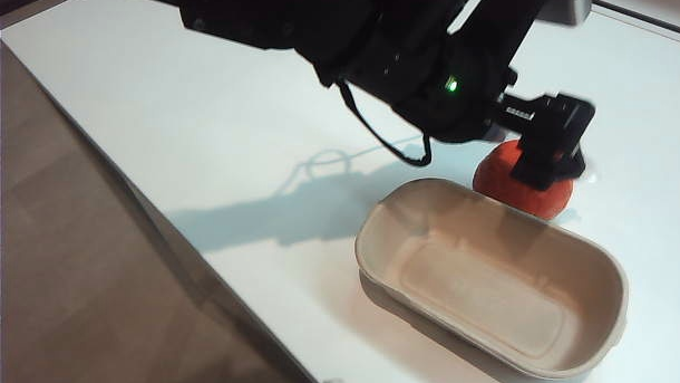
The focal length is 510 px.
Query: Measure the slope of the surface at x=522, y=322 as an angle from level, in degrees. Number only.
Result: 1
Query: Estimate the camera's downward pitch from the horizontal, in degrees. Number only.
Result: 47
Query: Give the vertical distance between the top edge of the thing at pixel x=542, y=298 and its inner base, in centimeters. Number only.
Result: 4.8
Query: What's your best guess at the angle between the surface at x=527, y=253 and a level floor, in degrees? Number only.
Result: 73
